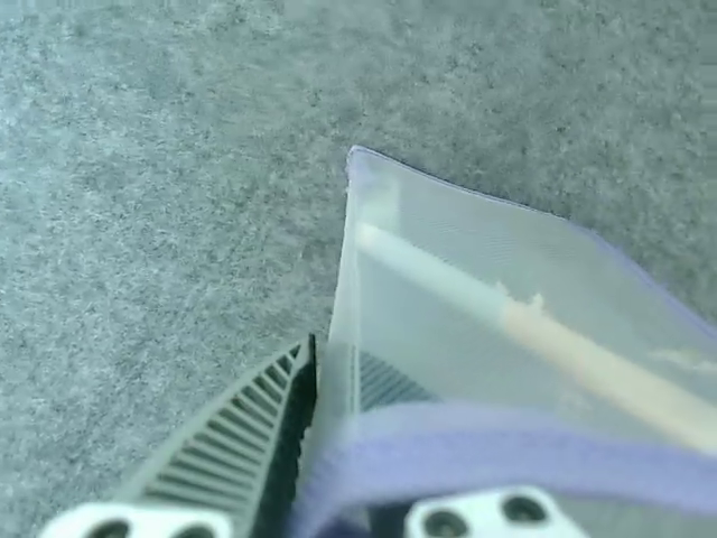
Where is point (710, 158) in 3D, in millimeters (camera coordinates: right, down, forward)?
(209, -66, 300)

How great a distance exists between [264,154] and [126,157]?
65 millimetres

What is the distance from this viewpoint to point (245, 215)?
9.93 inches

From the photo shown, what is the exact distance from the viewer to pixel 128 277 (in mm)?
243

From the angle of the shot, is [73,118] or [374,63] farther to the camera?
[374,63]

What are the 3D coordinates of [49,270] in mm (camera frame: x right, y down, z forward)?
(-143, 1, 237)

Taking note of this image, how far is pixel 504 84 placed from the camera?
274 millimetres

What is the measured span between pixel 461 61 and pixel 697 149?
0.15m

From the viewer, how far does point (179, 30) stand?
0.792 ft

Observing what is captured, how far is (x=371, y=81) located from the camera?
0.853 feet

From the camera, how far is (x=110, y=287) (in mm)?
242

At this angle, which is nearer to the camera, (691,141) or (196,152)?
(196,152)

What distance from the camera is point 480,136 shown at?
0.27 metres

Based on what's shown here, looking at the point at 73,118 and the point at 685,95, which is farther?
the point at 685,95

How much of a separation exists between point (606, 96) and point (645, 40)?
0.04 metres

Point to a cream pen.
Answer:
(560, 349)

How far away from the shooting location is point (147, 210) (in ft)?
0.80

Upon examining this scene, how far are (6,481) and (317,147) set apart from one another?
0.22m
